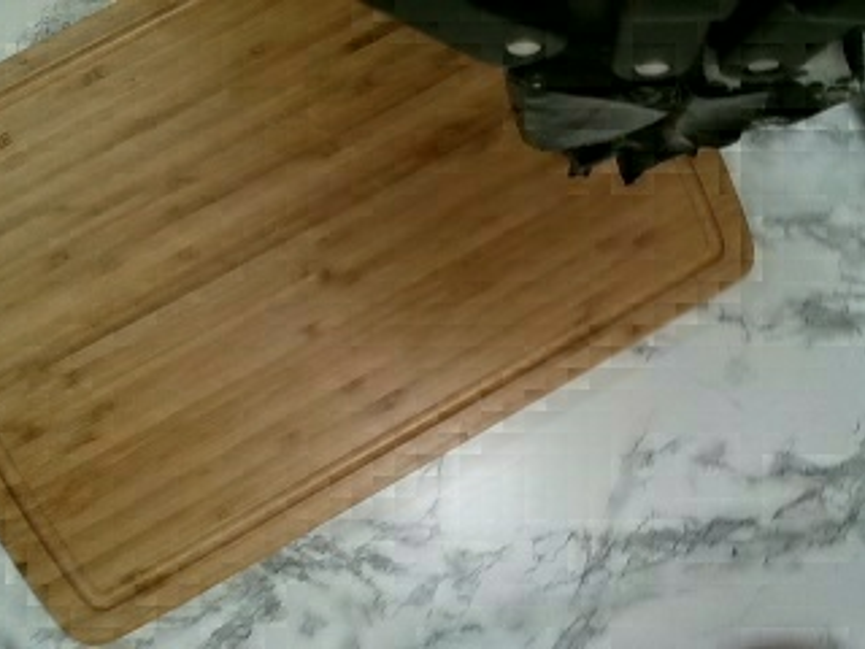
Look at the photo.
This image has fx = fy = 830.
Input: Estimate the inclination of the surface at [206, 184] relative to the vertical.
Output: 89°
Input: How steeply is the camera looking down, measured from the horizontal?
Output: 83°
